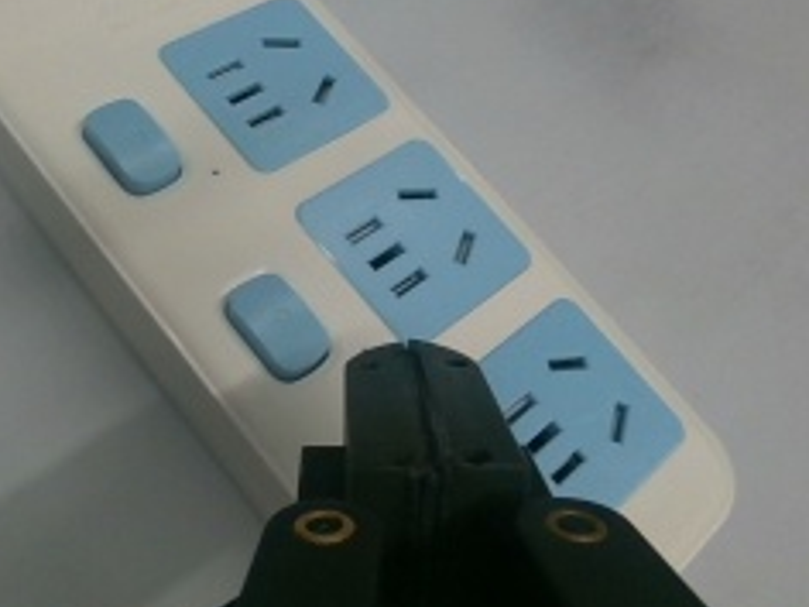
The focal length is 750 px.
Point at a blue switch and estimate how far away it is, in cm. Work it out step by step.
Position in the image: (125, 138)
Edges: (99, 107), (165, 186)
Apparent size = sqrt((165 - 99)**2 + (186 - 107)**2) = 103 px
Real size ~ 1.9 cm
Distance = focal length * real size / apparent size = 750 * 1.9 / 103 = 13.8 cm
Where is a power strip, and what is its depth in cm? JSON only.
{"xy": [282, 231], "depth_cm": 13.1}
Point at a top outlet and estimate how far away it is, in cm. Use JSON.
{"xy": [279, 84], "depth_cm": 14.3}
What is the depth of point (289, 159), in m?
0.137
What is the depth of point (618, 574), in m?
0.065
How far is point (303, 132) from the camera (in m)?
0.140
